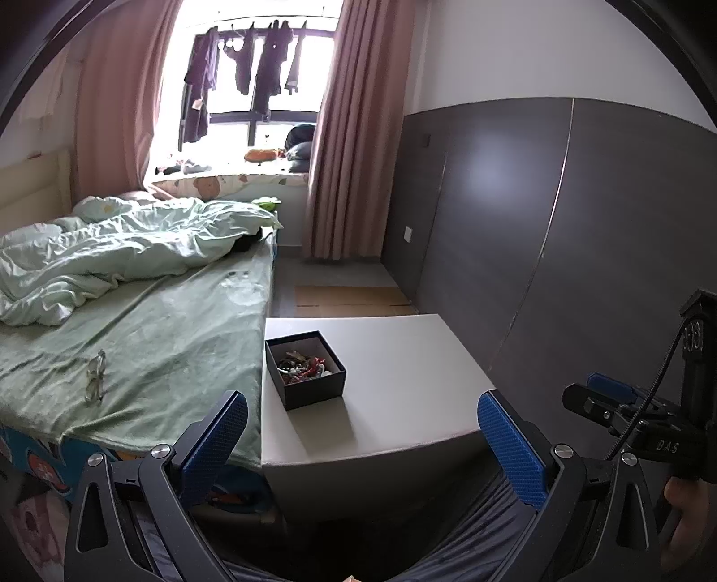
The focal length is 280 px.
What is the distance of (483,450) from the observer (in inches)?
17.67

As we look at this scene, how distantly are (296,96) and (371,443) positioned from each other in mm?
2897

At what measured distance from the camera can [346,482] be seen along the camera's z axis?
1.267 feet

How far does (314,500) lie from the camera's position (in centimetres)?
41.3

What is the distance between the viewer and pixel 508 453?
0.080m

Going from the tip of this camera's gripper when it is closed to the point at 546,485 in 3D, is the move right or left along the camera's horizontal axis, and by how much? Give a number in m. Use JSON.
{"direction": "right", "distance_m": 0.057}

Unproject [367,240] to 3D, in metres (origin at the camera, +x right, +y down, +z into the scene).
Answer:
(0.049, -0.524, 1.984)

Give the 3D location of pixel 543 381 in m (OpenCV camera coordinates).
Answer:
(0.569, 0.217, 0.703)

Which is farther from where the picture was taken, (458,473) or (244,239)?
(244,239)

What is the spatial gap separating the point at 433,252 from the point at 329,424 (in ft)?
3.879

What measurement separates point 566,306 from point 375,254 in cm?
160.0

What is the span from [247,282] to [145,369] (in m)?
0.414

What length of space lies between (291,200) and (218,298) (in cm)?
138.4

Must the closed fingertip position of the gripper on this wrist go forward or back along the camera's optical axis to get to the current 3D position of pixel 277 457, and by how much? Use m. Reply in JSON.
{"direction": "forward", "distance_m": 0.196}

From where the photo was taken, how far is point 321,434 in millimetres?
375

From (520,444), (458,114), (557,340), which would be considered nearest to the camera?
(520,444)

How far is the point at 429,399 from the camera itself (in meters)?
0.463

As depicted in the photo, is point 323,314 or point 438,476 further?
point 323,314

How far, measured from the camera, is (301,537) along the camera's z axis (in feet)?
1.657

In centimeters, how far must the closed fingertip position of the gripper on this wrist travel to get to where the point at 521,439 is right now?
7.9

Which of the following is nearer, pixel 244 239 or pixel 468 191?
pixel 244 239

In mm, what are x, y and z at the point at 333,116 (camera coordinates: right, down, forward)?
(-173, -1233, 1420)

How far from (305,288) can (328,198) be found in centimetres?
63.0

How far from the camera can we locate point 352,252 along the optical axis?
80.32 inches

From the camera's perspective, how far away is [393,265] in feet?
6.282

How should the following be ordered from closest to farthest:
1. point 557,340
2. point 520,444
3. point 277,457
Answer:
point 520,444 < point 277,457 < point 557,340

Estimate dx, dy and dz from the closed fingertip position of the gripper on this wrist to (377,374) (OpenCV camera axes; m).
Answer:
(0.032, 0.083, 0.375)
